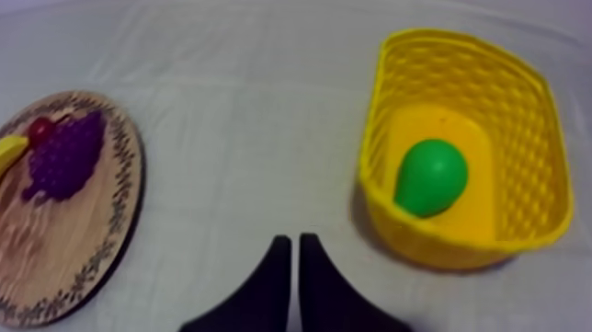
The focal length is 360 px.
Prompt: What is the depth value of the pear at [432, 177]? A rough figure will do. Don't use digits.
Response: Two hundred eighty-seven millimetres.

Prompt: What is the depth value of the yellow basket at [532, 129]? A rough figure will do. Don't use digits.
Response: Three hundred two millimetres.

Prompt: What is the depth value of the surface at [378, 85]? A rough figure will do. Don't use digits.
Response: Two hundred seventy millimetres.

